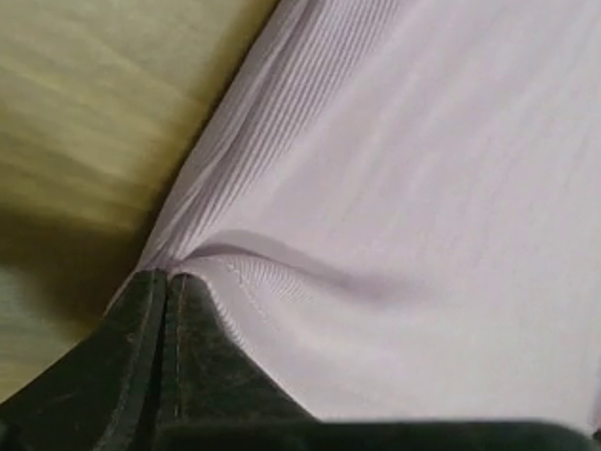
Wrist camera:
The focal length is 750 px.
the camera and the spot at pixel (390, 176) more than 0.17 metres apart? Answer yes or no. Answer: yes
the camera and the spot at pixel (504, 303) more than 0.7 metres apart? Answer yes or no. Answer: no
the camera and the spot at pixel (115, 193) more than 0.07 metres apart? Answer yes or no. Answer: yes
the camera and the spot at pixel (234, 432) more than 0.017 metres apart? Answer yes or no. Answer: yes
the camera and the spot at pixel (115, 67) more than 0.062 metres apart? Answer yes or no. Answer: yes
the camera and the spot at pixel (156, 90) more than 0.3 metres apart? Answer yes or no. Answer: no
